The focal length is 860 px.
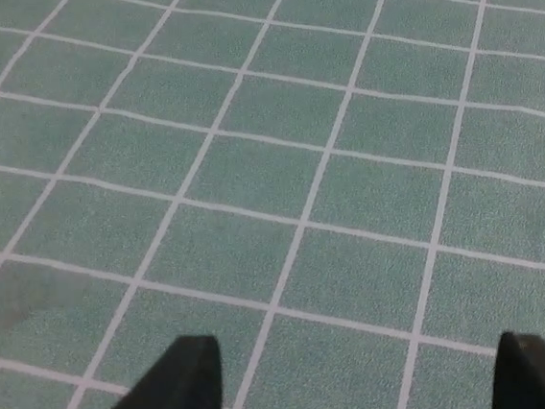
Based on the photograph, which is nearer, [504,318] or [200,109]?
[504,318]

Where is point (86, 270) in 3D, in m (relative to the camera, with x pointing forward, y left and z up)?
(0.322, 0.067, -0.024)

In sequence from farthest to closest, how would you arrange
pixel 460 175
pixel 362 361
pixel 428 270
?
pixel 460 175 > pixel 428 270 > pixel 362 361

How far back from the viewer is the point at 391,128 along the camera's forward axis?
14.52 inches

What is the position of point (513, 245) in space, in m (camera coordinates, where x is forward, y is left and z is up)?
(0.322, -0.091, -0.015)

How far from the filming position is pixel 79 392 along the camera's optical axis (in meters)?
0.287

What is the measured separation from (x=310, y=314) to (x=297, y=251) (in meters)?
0.029

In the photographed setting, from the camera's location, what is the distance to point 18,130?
37.5 cm

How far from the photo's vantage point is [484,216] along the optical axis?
1.091 feet

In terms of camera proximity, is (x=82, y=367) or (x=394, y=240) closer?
(x=82, y=367)

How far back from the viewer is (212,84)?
39.3 centimetres

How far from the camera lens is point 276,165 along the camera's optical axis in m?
0.355

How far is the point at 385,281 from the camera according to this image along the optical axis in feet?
1.025

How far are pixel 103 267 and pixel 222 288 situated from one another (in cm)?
4.5

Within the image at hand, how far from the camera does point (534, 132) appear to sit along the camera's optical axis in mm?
364

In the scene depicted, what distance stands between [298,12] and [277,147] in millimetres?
100

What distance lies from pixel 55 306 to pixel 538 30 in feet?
0.855

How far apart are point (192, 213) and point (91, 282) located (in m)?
0.047

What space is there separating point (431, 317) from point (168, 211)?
0.109 m

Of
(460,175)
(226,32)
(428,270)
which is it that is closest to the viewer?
(428,270)

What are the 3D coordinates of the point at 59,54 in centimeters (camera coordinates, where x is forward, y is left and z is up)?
(41.2, 10.0, 7.1)

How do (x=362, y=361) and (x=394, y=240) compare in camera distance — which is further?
(x=394, y=240)

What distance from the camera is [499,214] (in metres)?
0.333
